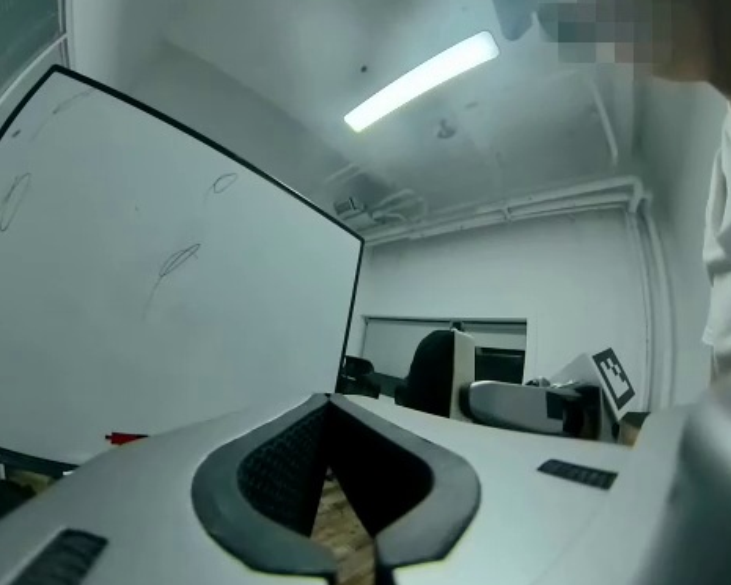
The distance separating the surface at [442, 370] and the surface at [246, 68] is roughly 3.1 metres.
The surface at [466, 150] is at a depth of 2.2 metres.
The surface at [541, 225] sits 2.3 metres from the camera.
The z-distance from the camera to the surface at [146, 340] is 0.4 metres.
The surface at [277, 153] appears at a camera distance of 2.3 metres.
